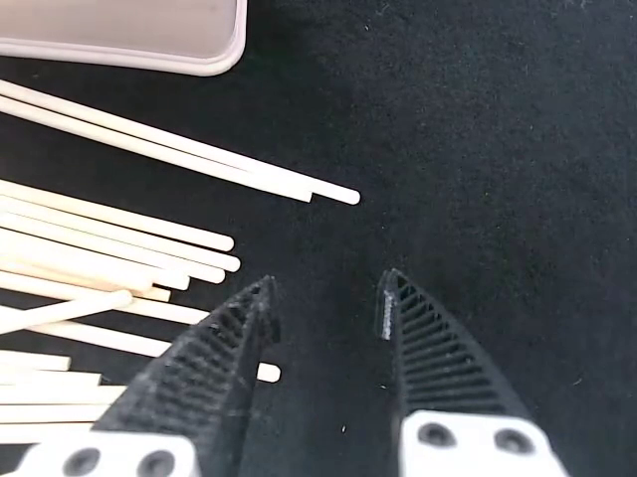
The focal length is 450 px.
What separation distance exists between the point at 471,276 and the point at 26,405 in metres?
0.17

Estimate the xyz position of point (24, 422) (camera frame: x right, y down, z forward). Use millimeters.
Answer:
(-97, 65, 153)

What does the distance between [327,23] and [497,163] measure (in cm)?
9.9

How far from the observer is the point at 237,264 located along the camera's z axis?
0.573 feet

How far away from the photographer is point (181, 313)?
0.17 m

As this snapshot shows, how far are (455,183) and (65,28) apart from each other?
169mm

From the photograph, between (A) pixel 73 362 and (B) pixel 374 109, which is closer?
(A) pixel 73 362

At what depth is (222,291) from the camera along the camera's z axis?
17.2 centimetres

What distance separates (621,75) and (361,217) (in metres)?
0.15

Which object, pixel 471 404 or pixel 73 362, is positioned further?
pixel 73 362

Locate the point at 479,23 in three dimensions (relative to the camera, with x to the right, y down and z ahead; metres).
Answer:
(0.079, -0.100, 0.216)

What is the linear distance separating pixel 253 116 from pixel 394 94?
0.209 feet

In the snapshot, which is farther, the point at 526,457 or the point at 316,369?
the point at 316,369

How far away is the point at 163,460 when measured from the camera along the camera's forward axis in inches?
2.81

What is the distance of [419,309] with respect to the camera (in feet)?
0.40

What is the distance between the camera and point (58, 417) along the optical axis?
0.507 feet

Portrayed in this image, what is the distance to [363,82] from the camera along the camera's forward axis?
0.20 metres

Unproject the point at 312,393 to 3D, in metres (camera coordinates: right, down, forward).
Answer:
(0.000, 0.060, 0.168)

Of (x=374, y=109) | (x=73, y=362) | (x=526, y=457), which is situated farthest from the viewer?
(x=374, y=109)

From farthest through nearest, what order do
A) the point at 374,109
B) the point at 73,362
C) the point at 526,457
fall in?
the point at 374,109 → the point at 73,362 → the point at 526,457

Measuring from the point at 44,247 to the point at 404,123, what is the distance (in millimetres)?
152

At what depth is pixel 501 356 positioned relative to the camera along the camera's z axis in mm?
181

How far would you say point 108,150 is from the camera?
17.8 centimetres
